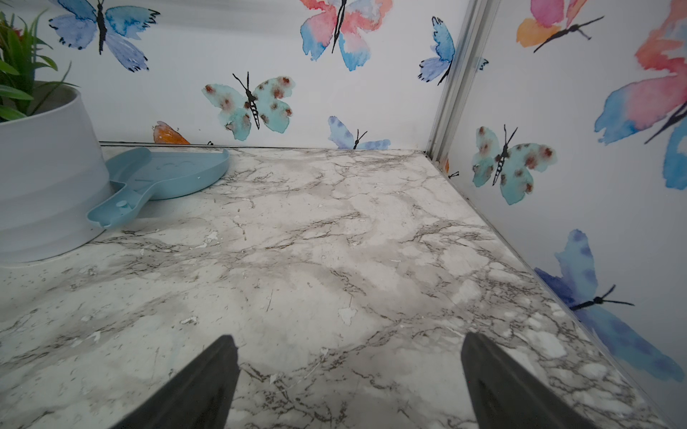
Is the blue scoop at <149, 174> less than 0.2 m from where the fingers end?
no
